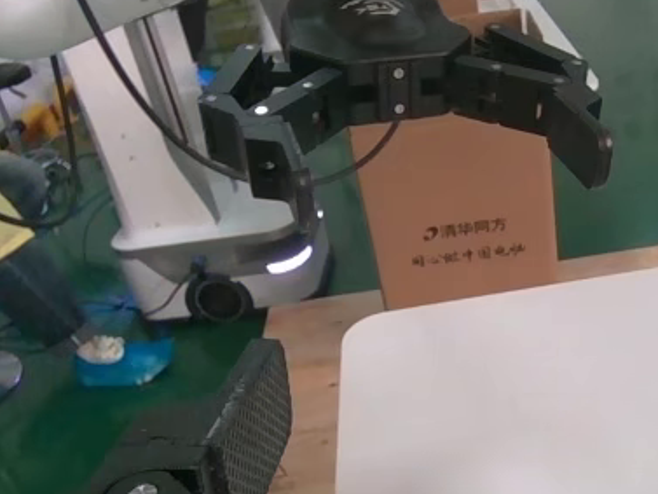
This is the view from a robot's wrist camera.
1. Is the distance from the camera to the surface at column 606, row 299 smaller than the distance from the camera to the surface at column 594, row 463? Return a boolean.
False
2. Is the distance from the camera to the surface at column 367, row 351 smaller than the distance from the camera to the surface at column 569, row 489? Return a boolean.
False
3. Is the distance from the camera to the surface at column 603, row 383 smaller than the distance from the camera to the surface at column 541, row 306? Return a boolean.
True
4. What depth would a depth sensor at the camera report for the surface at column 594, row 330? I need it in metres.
0.749
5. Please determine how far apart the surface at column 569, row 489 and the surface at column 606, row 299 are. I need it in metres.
0.278
